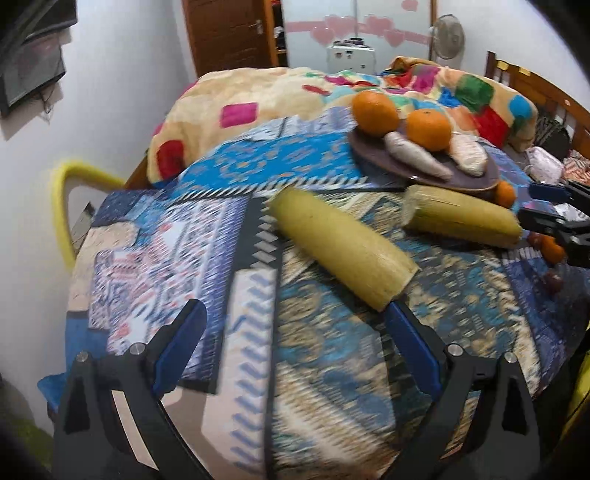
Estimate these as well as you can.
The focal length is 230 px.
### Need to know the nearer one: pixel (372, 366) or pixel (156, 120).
Pixel (372, 366)

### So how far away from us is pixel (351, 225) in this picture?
~132 mm

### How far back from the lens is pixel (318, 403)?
~91 mm

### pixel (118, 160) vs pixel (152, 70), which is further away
Pixel (152, 70)

